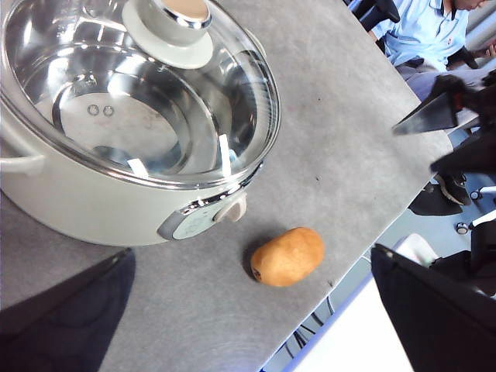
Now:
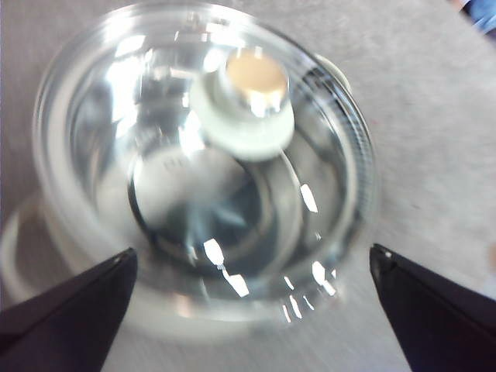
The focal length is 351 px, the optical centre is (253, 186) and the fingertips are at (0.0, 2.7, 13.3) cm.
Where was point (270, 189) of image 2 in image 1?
[192, 143]
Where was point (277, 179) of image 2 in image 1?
[198, 132]
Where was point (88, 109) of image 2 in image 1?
[28, 26]
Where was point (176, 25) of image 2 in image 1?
out of view
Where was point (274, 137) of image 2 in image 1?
[195, 57]
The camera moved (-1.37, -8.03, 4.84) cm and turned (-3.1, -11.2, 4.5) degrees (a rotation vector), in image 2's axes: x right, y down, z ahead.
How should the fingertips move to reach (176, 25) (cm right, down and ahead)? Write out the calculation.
In image 1: out of view, so can't triangulate
Depth: about 28.4 cm
Right of the camera = (x - centre x) * depth / focal length = (176 - 253) * 28.4 / 351 = -6.2 cm
Down from the camera = (y - centre y) * depth / focal length = (25 - 186) * 28.4 / 351 = -13.0 cm
From the fingertips = (right, down, depth) - fingertips = (-6.2, -13.0, 28.4) - (0.0, 2.7, 13.3) = (-6.2, -15.7, 15.1) cm
Would the fingertips close on that exact spot? no
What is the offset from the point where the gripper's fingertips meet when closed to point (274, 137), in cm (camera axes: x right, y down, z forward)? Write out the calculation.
In image 1: (195, 57)
Lens distortion: small
Corrected for the turn = (195, 57) rotated by (3.1, 11.2, -4.5) degrees = (253, 40)
Shift in y = 40 - 137 = -97 px
Pixels from centre = 40 - 186 = -146 px
Depth = (focal length * move down - pixels from centre * move ahead) / shift = (351 * (-8.03) - (-146) * 4.84) / (-97) = (-2818.53 - (-706.64)) / (-97) = -2111.89 / (-97) = 21.8 cm
Right of the camera = (x - centre x) * depth / focal length = (274 - 253) * 21.8 / 351 = 1.3 cm
Down from the camera = (y - centre y) * depth / focal length = (137 - 186) * 21.8 / 351 = -3.0 cm
From the fingertips = (right, down, depth) - fingertips = (1.3, -3.0, 21.8) - (0.0, 2.7, 13.3) = (1.3, -5.7, 8.5) cm
Would the fingertips close on that exact spot? no
